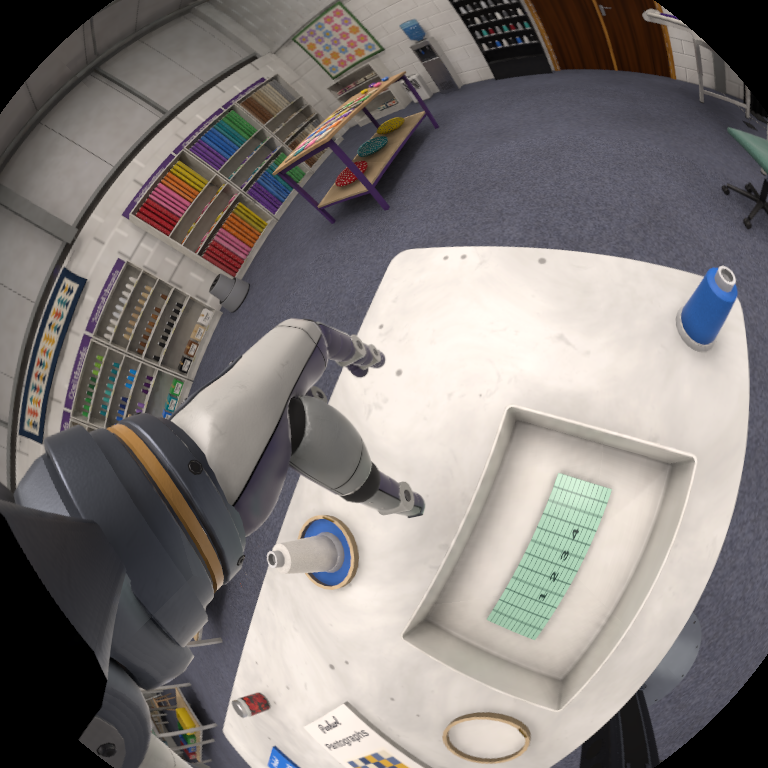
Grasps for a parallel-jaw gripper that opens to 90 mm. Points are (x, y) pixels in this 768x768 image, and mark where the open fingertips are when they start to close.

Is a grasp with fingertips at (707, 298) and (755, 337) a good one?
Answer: No

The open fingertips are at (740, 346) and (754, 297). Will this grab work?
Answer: No

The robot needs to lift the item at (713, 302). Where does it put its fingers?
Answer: [[690, 278], [741, 313]]

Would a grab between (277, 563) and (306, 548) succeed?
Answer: Yes

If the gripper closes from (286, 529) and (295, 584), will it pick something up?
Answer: Yes

